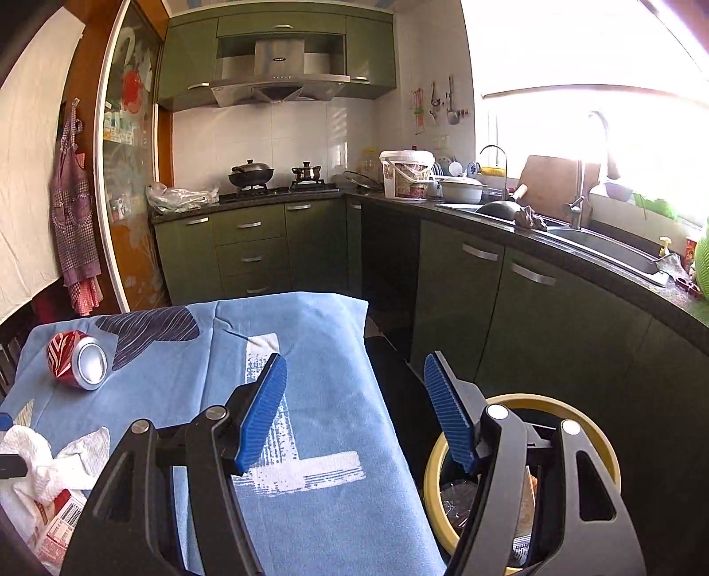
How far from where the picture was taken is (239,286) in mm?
1716

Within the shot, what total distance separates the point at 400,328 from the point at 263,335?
1012 millimetres

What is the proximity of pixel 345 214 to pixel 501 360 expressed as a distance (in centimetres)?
138.0

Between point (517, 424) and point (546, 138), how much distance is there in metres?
1.422

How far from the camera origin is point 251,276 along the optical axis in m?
1.717

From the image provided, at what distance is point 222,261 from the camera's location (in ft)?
5.286

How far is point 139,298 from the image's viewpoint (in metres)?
1.160

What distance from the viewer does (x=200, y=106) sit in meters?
1.537

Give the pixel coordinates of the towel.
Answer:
(49, 457)

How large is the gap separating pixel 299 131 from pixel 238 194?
0.731m

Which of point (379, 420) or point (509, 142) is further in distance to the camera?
point (509, 142)

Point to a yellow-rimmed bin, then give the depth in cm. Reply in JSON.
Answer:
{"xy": [523, 403], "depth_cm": 26.3}

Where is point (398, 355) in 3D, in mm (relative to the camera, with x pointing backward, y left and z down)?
(-1343, -239, 320)

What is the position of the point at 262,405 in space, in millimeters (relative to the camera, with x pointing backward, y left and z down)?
(-84, 30, 39)

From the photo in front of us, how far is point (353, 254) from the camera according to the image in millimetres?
1736

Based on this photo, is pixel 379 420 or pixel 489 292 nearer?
pixel 379 420

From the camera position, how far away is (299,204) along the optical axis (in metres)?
1.640

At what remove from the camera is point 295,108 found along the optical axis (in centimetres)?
181.1

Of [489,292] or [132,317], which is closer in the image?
[132,317]
